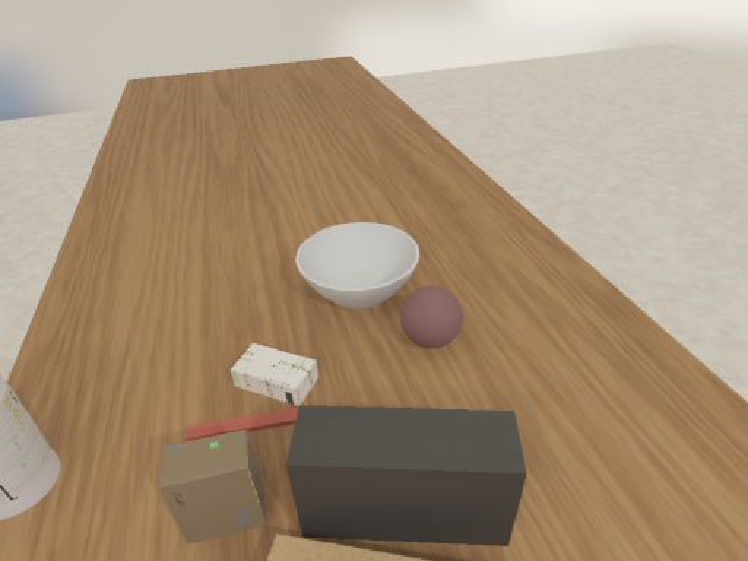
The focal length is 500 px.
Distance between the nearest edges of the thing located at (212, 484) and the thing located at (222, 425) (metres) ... 0.051
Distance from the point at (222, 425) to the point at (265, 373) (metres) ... 0.052
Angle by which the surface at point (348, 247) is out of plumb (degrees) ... 34
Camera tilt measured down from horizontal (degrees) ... 36
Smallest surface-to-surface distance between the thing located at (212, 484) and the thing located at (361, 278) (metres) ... 0.174
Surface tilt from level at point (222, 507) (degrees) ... 90
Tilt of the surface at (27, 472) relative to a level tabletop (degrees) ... 90
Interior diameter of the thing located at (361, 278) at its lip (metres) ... 0.119
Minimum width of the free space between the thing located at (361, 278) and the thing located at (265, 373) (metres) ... 0.070
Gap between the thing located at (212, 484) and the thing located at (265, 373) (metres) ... 0.073
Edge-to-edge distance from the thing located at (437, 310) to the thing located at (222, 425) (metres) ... 0.104
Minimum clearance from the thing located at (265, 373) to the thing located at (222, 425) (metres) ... 0.004
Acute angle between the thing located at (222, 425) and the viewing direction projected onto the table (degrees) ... 81
